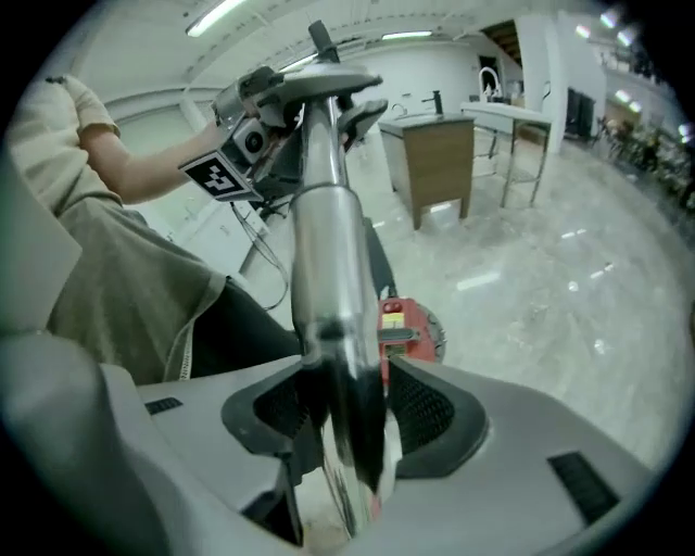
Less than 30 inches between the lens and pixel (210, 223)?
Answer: nope
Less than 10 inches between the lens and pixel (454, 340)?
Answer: nope
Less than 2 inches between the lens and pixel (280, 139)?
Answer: nope
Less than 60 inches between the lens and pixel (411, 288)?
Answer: yep
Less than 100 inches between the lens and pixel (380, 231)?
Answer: yep
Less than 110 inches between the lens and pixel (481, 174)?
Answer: yep
